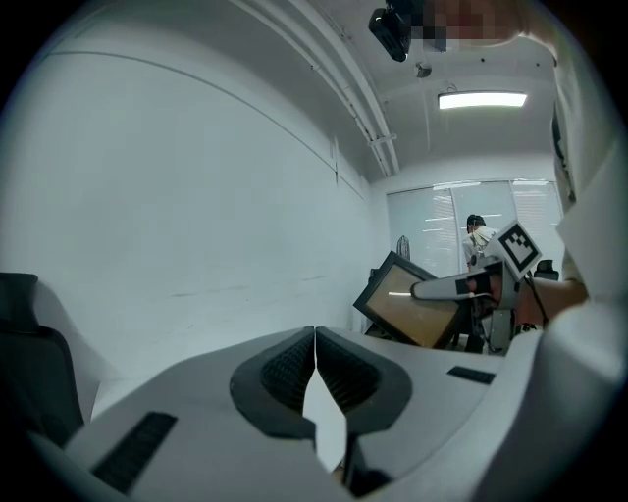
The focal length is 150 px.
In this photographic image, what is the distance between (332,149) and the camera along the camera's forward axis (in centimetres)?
153.0

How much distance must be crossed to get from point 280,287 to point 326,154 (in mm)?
1392

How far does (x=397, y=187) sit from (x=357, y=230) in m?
1.404

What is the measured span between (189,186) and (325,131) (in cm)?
160.8

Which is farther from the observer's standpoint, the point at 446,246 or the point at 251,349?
the point at 446,246

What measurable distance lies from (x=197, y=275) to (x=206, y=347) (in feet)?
1.026

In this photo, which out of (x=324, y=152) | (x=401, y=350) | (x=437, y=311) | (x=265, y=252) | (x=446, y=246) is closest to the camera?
(x=401, y=350)

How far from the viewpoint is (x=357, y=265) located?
182.3cm

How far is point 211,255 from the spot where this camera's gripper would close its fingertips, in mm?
609

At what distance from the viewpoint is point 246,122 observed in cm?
64.9

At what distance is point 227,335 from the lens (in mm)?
558

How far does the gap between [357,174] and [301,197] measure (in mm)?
1607

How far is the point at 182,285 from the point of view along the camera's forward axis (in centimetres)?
43.8

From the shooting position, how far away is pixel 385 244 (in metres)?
2.431

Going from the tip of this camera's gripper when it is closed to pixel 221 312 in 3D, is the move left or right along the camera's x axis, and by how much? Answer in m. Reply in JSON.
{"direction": "left", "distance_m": 0.406}

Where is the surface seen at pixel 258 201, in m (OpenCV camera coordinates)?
(-0.292, -0.265, 0.737)

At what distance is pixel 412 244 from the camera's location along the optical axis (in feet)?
7.275

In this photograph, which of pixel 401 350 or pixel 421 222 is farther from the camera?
pixel 421 222

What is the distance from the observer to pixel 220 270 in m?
0.568

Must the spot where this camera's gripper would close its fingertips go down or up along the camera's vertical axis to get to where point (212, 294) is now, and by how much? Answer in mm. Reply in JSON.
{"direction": "down", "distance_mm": 127}

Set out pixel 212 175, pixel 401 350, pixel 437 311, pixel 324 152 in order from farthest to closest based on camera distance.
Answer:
1. pixel 324 152
2. pixel 212 175
3. pixel 437 311
4. pixel 401 350

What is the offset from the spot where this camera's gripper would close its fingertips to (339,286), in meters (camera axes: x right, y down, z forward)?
(0.239, 0.294, 1.295)

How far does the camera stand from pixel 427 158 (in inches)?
80.67

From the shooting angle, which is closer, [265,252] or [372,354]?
[372,354]

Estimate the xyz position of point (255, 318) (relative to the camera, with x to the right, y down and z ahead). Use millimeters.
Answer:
(-294, 341, 686)

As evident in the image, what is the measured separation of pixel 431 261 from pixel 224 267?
2.721 meters

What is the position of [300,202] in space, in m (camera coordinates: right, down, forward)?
(-0.091, -0.345, 1.012)
